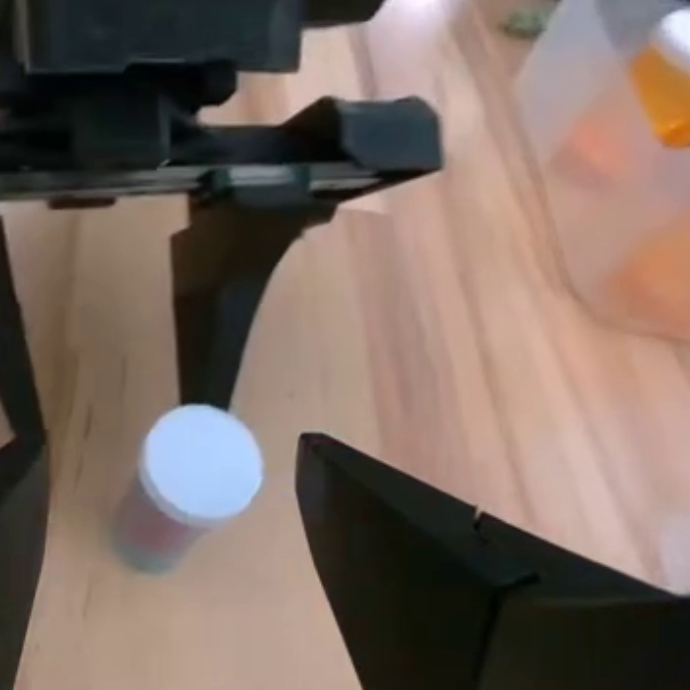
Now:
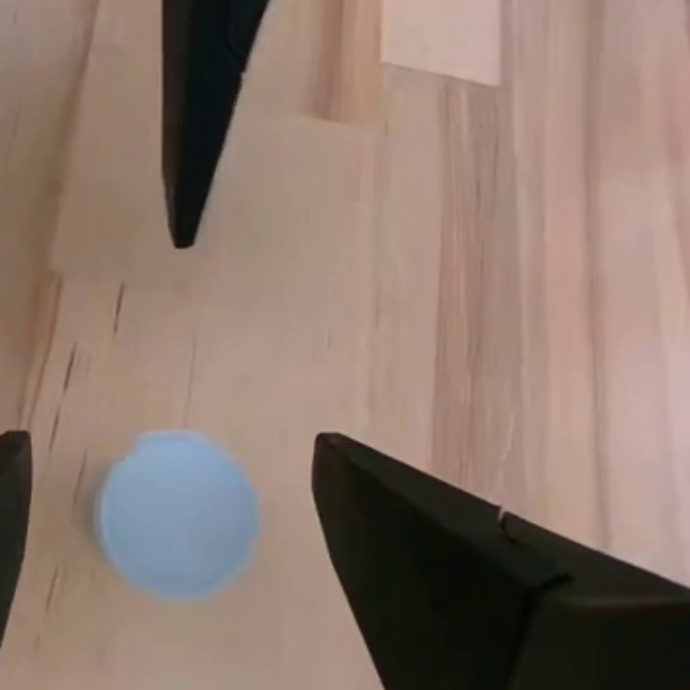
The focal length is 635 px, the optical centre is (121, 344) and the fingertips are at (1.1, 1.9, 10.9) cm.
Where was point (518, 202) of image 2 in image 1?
[415, 290]
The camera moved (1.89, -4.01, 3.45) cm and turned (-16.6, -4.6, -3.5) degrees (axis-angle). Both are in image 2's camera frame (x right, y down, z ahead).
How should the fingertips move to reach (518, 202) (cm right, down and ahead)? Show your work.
In image 1: (415, 290)
Lens distortion: small
Without the rotation = (415, 290) rotated by (16.6, 4.6, 3.5) degrees = (512, 110)
Shift in y = 110 - 202 = -92 px
Pixels from centre = 110 - 344 = -234 px
Depth = (focal length * move down - pixels from centre * move ahead) / shift = (635 * (-4.01) - (-234) * 3.45) / (-92) = (-2546.35 - (-807.3)) / (-92) = -1739.05 / (-92) = 18.9 cm
Right of the camera ≈ 12.0 cm
Down from the camera ≈ -4.3 cm
Offset = (right, down, depth) - fingertips = (12.0, -4.3, 18.9) - (1.1, 1.9, 10.9) = (10.9, -6.2, 8.0) cm
Is that point where the fingertips would close? no
